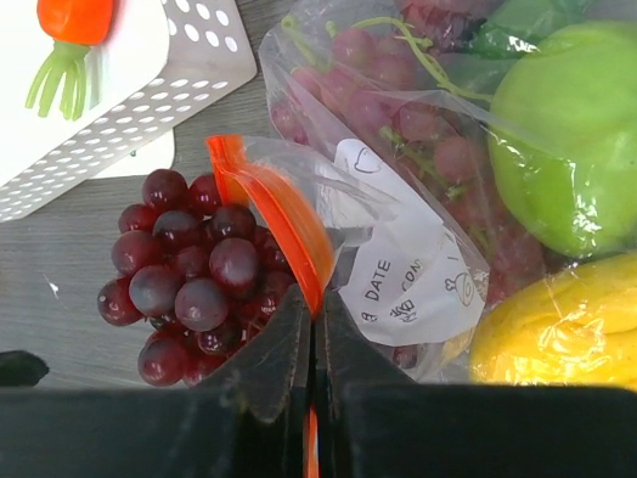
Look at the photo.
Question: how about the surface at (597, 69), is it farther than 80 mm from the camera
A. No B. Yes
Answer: B.

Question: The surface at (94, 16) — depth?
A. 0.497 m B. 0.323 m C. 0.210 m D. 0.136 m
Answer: B.

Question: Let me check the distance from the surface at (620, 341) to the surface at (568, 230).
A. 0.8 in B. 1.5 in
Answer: B.

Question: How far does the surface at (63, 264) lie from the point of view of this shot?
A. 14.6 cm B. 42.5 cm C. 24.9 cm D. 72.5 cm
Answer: B.

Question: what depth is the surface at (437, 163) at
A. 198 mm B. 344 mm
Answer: A.

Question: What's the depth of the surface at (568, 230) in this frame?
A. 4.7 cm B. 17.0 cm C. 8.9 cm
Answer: B.

